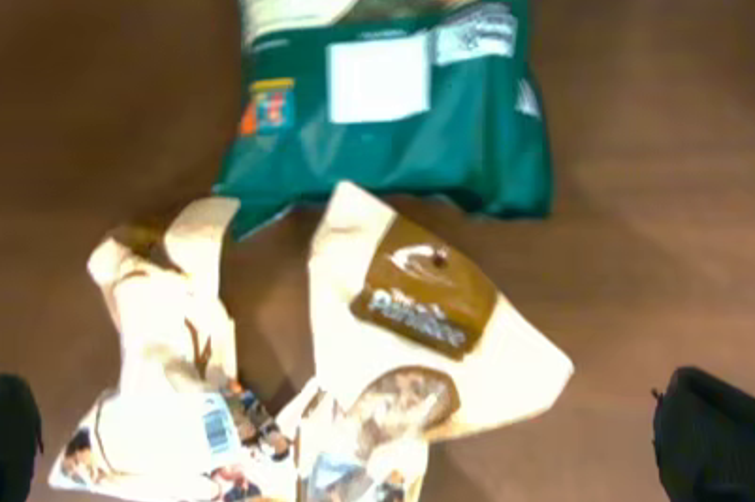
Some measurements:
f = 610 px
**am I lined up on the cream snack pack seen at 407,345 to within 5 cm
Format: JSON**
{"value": false}

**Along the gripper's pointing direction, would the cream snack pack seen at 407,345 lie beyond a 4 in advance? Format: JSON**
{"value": true}

